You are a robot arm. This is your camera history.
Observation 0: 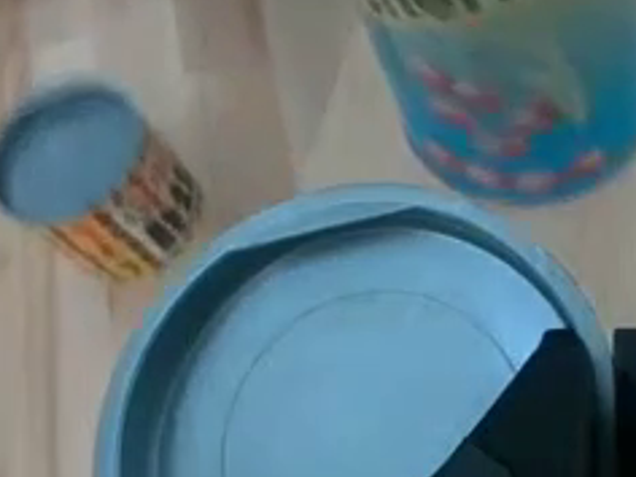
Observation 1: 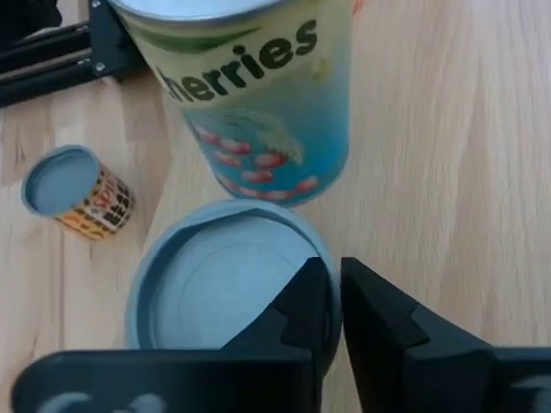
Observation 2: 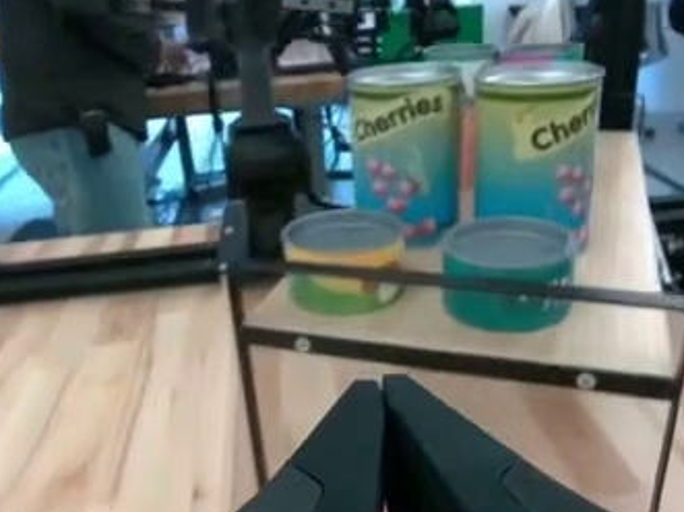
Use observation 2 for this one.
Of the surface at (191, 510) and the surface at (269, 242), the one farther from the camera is the surface at (269, 242).
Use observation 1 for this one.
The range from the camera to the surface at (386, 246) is 15 centimetres.
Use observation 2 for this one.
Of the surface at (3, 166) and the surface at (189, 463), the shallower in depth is the surface at (189, 463).
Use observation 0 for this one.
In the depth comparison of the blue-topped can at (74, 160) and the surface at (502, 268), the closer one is the surface at (502, 268).
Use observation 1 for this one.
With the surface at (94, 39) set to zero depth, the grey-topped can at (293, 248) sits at -29 centimetres.
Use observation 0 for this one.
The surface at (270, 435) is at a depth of 12 centimetres.
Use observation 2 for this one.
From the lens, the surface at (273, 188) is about 70 centimetres away.
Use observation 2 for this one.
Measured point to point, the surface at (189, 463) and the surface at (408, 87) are 29 centimetres apart.
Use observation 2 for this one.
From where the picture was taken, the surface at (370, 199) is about 40 centimetres away.
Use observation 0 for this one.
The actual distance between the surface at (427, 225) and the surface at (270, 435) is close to 4 centimetres.
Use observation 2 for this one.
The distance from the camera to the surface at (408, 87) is 37 centimetres.
